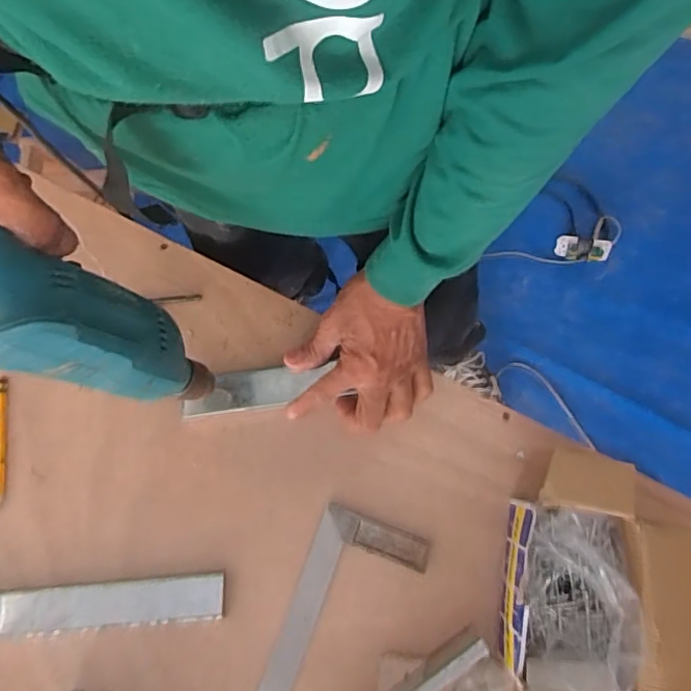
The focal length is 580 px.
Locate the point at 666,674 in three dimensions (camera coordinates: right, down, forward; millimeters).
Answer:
(225, 229, 407)

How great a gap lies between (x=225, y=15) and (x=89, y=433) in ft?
1.51

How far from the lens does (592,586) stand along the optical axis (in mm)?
460

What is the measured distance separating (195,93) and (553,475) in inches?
14.42

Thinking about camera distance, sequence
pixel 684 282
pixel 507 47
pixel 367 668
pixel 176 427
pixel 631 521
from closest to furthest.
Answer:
pixel 507 47 < pixel 631 521 < pixel 367 668 < pixel 176 427 < pixel 684 282

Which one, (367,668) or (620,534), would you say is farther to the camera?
(367,668)

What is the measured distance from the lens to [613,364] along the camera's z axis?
1191 millimetres

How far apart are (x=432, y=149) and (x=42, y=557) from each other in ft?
1.61

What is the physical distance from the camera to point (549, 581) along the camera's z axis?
472 millimetres

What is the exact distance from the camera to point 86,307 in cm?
35.9

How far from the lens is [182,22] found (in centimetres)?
22.6

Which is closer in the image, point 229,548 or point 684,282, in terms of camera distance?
point 229,548

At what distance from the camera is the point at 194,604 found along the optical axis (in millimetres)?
524

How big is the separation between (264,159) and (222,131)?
2.8 centimetres

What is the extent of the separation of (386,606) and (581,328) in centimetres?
88.1

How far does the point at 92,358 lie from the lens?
14.31 inches

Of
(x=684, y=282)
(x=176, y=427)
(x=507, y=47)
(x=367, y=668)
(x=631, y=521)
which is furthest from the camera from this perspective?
(x=684, y=282)

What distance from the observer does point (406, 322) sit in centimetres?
50.6

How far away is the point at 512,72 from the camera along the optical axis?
12.49 inches

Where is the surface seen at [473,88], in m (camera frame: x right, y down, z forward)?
(0.081, -0.162, 0.349)

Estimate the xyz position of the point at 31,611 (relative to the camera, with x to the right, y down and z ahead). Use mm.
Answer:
(-269, 227, 534)

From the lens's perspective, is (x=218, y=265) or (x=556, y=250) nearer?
(x=218, y=265)

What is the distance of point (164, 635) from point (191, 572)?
0.05 m
